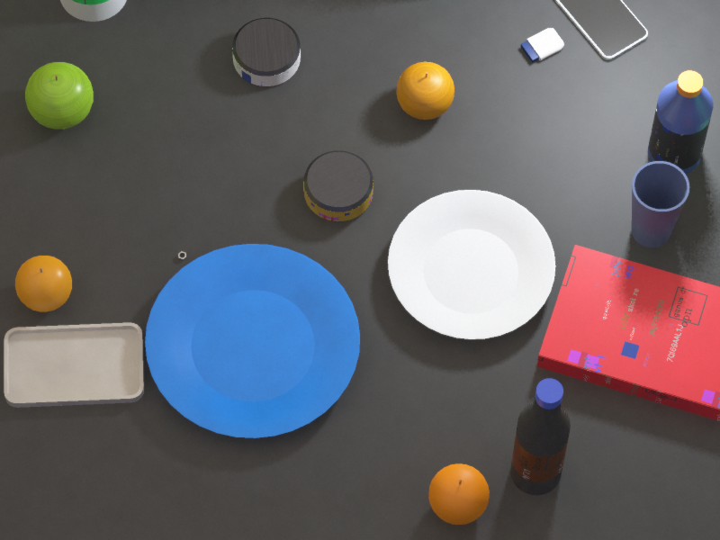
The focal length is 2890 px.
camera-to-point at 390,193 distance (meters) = 3.56
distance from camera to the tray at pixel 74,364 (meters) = 3.45
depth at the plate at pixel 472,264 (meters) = 3.52
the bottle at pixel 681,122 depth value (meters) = 3.47
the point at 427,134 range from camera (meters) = 3.60
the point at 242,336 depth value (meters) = 3.47
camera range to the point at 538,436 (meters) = 3.25
